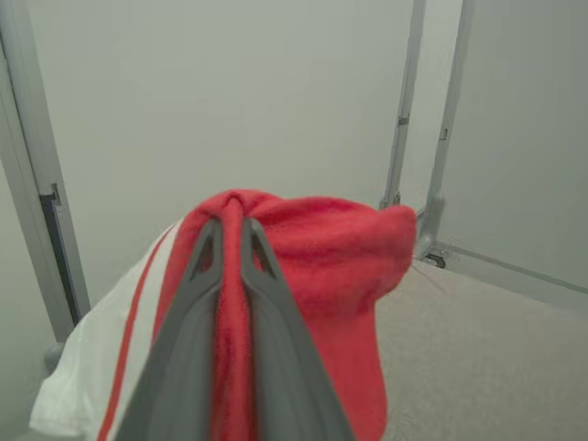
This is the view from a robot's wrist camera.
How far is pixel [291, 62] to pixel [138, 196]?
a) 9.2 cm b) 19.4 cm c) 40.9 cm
c
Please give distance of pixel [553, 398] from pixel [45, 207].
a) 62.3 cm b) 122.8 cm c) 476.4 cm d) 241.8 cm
a
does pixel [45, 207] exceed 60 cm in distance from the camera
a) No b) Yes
a
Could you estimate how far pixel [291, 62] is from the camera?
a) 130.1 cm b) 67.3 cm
b
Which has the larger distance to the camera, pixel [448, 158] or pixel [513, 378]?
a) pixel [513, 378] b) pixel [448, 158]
b
